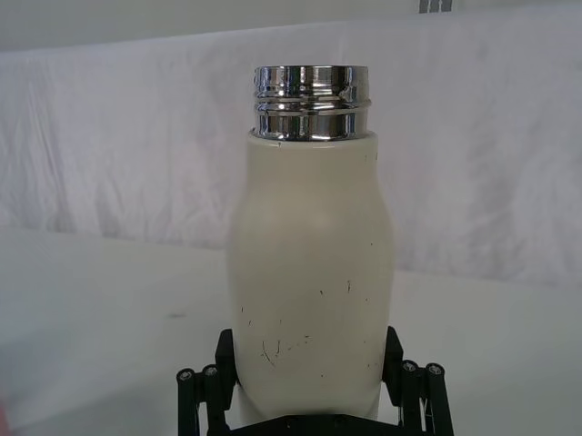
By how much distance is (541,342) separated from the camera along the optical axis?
31.6cm

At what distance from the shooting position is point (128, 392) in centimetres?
27.8

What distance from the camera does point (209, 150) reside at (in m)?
0.538

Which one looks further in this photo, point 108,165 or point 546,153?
point 108,165

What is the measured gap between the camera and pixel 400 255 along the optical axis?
19.79 inches

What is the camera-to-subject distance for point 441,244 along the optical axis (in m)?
0.482

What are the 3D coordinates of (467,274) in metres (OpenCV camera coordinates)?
(0.235, 0.070, 0.485)

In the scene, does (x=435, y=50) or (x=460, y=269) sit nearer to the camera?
(x=435, y=50)

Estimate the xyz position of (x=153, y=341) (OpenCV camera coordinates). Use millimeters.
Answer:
(-133, 112, 335)

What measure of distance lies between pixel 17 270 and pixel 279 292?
53.2cm

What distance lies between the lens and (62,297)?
0.417 metres

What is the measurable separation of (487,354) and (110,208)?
1.983 ft

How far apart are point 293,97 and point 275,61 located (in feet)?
1.319

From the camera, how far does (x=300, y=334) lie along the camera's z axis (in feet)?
0.408

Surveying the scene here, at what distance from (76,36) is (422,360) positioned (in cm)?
93.8

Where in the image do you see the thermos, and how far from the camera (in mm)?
(309,273), 116 mm

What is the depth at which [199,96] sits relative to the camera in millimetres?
517

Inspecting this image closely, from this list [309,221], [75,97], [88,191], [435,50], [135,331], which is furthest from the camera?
[88,191]
